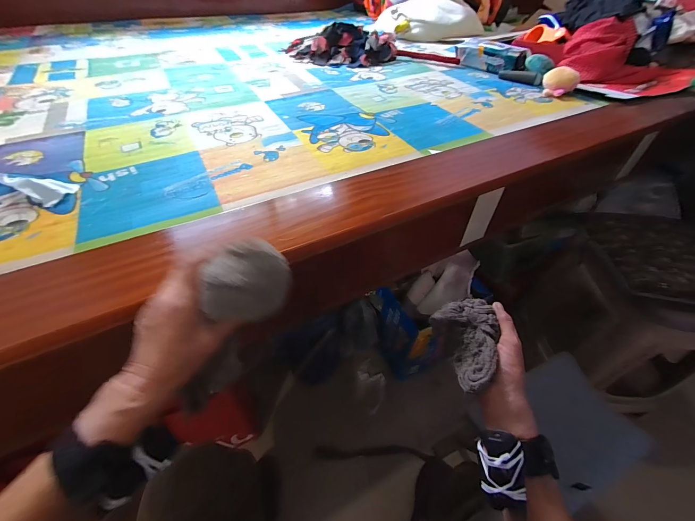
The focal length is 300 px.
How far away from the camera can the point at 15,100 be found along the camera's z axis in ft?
2.496

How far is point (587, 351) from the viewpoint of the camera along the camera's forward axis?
763 millimetres

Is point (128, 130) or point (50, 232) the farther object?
point (128, 130)

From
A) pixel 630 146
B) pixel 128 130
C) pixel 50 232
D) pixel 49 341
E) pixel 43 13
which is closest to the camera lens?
pixel 49 341

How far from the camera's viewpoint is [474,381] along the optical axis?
1.228 feet

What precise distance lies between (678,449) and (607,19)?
54.44 inches

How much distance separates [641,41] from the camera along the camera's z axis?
945mm

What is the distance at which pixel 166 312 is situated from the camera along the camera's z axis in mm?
284

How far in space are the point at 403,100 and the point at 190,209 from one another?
649 millimetres

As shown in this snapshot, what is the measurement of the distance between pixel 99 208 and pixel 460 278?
761 mm

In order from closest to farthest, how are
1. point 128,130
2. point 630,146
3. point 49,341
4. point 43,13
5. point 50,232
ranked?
point 49,341 < point 50,232 < point 128,130 < point 630,146 < point 43,13

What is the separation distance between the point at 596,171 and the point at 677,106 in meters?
0.213

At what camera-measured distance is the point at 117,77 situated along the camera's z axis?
2.953 ft

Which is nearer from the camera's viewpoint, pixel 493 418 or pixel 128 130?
pixel 493 418

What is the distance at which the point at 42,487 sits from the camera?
0.233m

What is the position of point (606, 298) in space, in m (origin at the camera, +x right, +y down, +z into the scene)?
(0.609, 0.089, 0.710)

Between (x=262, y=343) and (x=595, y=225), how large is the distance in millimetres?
901

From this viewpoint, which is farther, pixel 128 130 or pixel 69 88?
pixel 69 88

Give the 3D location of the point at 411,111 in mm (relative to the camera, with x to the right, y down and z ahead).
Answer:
(168, -391, 793)

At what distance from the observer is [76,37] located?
1.118m

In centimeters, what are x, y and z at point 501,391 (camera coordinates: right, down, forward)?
(18.8, 16.0, 36.9)

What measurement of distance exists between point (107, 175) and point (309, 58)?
80.6 cm

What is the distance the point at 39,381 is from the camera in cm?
73.4
